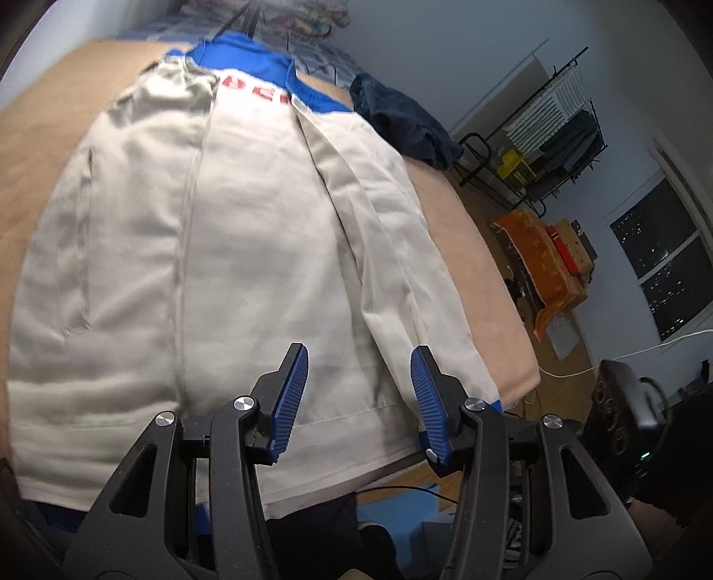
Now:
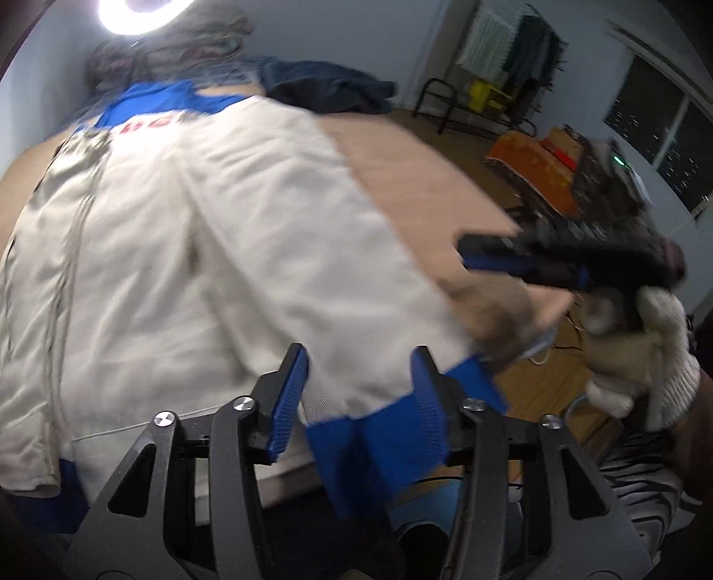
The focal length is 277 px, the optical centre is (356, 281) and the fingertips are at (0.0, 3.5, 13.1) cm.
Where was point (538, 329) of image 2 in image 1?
[515, 397]
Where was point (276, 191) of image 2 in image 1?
[391, 240]
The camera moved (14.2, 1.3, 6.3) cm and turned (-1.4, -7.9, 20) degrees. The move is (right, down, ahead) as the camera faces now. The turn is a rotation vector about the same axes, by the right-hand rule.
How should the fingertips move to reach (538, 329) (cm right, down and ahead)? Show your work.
Same point in image 1: (515, 397)
Lens distortion: too large to triangulate
Depth ≈ 25.4 cm
Right of the camera ≈ 20.3 cm
Down from the camera ≈ 5.3 cm
From the fingertips = (right, down, depth) − fingertips = (20.3, 5.3, 25.4) − (0.0, 3.5, 13.1) = (20.3, 1.8, 12.3) cm
Between the fingers? no
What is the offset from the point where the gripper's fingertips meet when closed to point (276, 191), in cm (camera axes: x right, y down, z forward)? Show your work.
Same point in image 1: (391, 240)
Lens distortion: small
Without the rotation = (391, 240) rotated by (1.4, 7.9, -20) degrees = (412, 216)
Disparity in x = 412 − 276 = 136 px
Pixels from centre = 412 − 356 = 56 px
Depth = (focal length × move right − pixels from centre × move ahead) ÷ disparity = (277 × 14.2 − 56 × 6.3) ÷ 136 = (3933.4 − 352.8) ÷ 136 = 3580.6 ÷ 136 = 26.3 cm
Right of the camera ≈ -8.2 cm
Down from the camera ≈ -9.2 cm
From the fingertips = (right, down, depth) − fingertips = (-8.2, -9.2, 26.3) − (0.0, 3.5, 13.1) = (-8.2, -12.7, 13.2) cm
Between the fingers? no
